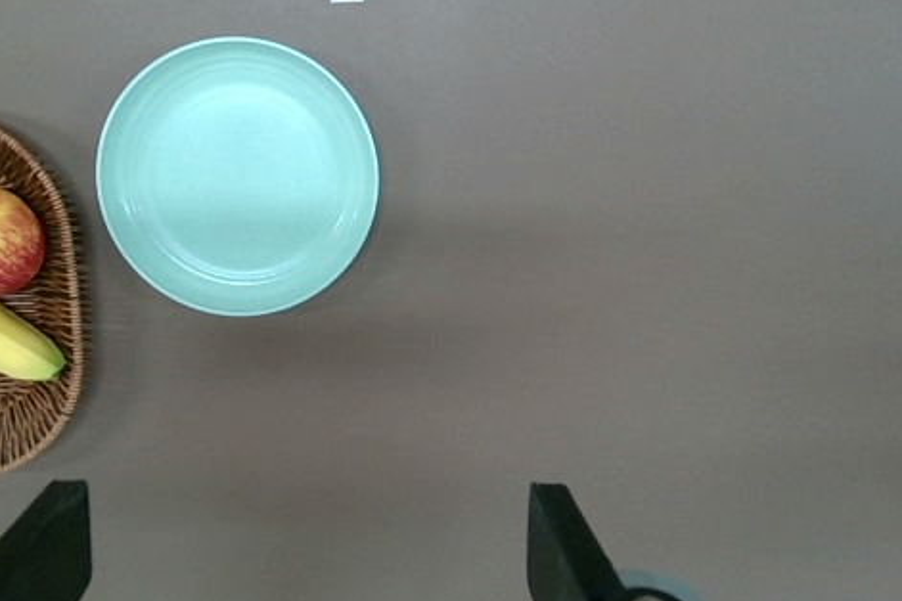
### Would a gripper starting at the left edge of the image have less or more risk of hitting the plate @ (234, 152) than one at the right edge?
more

### If this photo were rotated 180 degrees, would the brown wicker basket @ (0, 422) end up left of centre?
no

### Is a right pan the correct fix for the brown wicker basket @ (0, 422) being off-centre?
no

